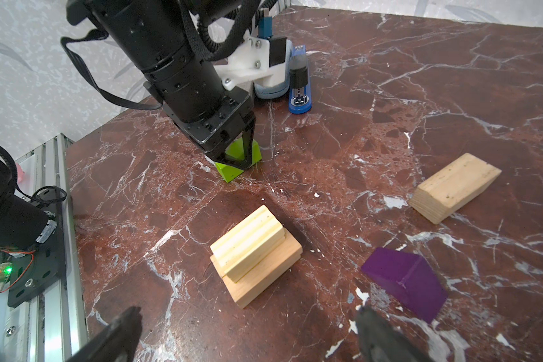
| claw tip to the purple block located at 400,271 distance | 143 mm |
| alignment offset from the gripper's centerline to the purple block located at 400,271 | Right: 123 mm, down: 40 mm |
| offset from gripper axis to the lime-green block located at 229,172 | Left: 19 mm, down: 23 mm |
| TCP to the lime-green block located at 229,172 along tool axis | 218 mm |
